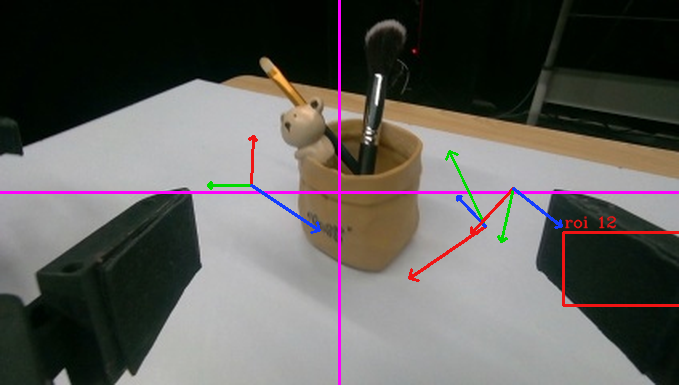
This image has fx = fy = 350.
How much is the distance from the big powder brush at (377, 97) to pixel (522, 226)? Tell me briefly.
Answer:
Roughly 143 mm in a straight line.
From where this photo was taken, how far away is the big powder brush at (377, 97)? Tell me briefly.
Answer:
The depth is 224 mm.
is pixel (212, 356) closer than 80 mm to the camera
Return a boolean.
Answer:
false
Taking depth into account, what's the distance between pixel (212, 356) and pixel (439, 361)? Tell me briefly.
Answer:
Roughly 124 mm in a straight line.
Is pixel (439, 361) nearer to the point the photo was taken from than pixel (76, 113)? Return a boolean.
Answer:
true
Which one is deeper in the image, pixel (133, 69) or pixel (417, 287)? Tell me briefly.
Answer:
My answer is pixel (133, 69).
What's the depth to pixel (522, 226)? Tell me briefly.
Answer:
I'd estimate 253 mm.
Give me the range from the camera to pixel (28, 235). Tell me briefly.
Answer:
It's 292 mm away.
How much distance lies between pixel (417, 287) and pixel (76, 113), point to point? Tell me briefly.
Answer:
I'd say 1166 mm.
